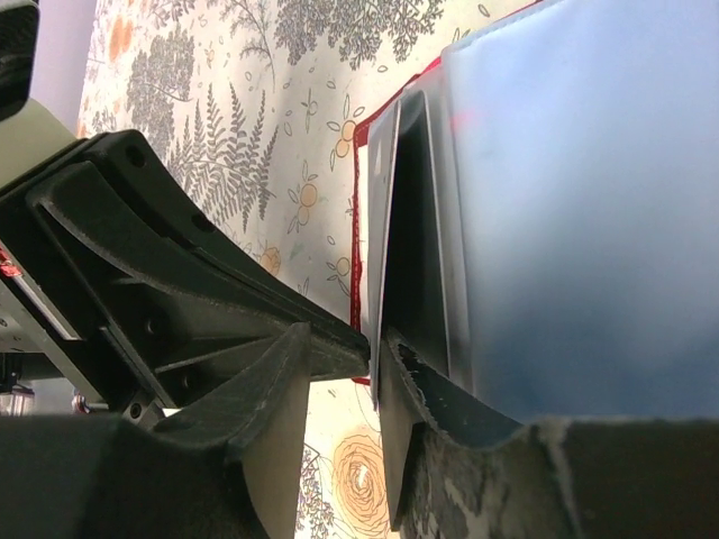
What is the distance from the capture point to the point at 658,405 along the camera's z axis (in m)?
0.109

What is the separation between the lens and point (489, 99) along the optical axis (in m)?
0.131

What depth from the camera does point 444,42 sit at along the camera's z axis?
174 millimetres

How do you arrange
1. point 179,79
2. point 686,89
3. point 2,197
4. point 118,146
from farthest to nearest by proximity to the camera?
point 179,79 > point 118,146 > point 2,197 > point 686,89

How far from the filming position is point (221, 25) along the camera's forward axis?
309 millimetres

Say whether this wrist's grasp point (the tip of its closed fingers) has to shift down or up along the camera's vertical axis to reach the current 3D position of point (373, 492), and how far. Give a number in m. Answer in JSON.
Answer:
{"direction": "down", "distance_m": 0.066}

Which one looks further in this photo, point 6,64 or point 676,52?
point 6,64

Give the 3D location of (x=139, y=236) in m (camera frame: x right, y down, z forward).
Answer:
(-0.073, -0.011, 0.160)

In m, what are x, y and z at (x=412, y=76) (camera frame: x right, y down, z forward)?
(0.020, -0.072, 0.184)

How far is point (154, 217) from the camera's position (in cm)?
16.9

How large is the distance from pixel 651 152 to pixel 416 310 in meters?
0.079

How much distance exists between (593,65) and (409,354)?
8.2 cm

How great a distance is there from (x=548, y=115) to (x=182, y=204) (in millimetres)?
127

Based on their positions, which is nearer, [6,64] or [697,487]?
[697,487]

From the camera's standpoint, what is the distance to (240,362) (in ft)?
0.607

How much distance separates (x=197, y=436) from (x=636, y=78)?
4.68 inches

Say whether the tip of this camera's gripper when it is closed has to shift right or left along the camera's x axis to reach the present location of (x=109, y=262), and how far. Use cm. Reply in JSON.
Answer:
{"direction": "left", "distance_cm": 7.4}

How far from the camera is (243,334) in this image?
0.177m

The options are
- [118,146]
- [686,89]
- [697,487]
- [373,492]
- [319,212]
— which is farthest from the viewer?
[319,212]

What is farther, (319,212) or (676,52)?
(319,212)

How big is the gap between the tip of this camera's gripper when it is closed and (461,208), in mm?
52

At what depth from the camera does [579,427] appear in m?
0.034

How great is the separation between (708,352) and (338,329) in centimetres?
11.1

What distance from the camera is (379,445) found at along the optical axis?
0.187 metres

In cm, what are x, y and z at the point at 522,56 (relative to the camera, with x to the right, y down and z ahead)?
(4.2, -5.5, 12.6)

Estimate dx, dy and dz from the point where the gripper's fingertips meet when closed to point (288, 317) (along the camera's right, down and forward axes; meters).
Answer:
(-0.020, -0.003, 0.024)

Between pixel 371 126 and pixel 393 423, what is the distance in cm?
12.5
